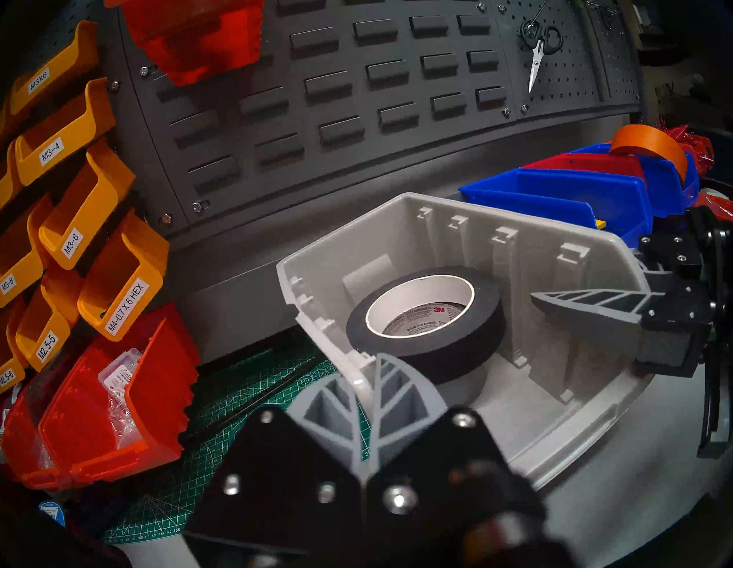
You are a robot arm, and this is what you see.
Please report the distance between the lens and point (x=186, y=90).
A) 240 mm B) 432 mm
A)
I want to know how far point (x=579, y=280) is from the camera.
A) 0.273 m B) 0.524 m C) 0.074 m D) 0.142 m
D)
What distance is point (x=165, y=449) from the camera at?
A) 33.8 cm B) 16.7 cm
B)
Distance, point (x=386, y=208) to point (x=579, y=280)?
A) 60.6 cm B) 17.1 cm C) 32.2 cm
B)
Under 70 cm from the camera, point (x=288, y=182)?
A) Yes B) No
A)
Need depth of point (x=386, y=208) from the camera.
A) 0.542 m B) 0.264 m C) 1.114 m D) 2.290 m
B)
